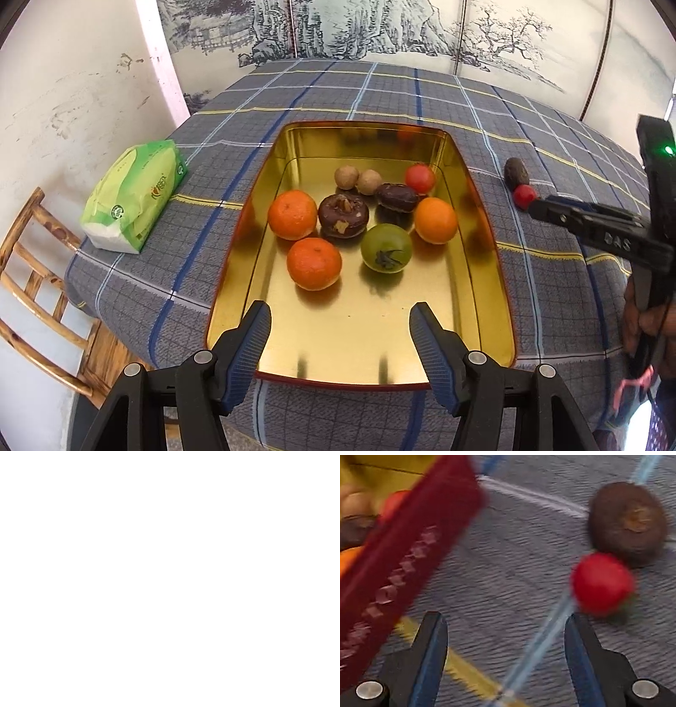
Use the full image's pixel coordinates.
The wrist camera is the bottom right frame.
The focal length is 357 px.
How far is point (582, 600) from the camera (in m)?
0.15
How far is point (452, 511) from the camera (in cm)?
20.5
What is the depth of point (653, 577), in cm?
16.2
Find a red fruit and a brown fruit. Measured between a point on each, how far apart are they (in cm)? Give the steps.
Red fruit: pixel (603, 584), depth ≈ 14.4 cm
Brown fruit: pixel (627, 523), depth ≈ 15.8 cm
Gap across the image ≈ 3.0 cm
Depth gap = 15.8 − 14.4 = 1.4 cm
Straight-line distance = √(gap across the image² + depth gap²) = √(3.0² + 1.4²) = 3.3 cm
